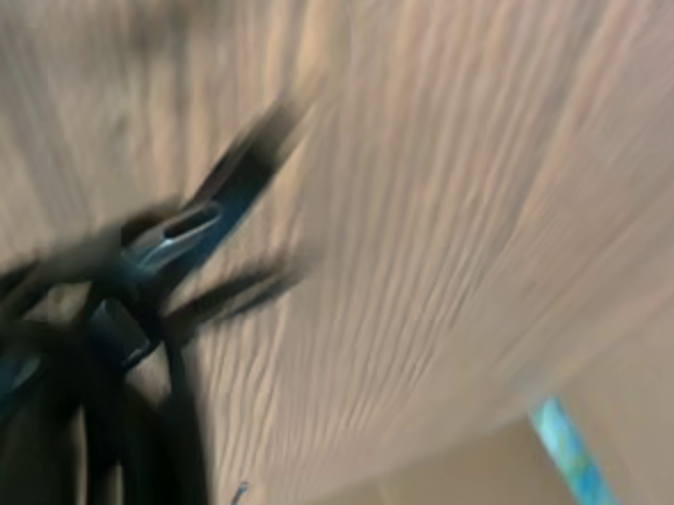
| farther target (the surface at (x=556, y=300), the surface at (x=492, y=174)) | the surface at (x=556, y=300) |
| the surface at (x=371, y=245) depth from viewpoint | 322 millimeters |
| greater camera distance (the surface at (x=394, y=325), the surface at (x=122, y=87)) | the surface at (x=394, y=325) |
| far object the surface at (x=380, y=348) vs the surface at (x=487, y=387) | the surface at (x=487, y=387) |
